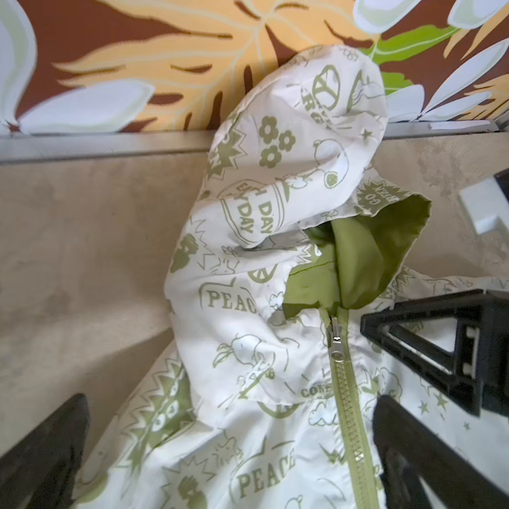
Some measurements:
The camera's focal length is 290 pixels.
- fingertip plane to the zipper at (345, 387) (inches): 3
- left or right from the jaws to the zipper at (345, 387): right
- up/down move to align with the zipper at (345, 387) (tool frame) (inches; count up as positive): -4
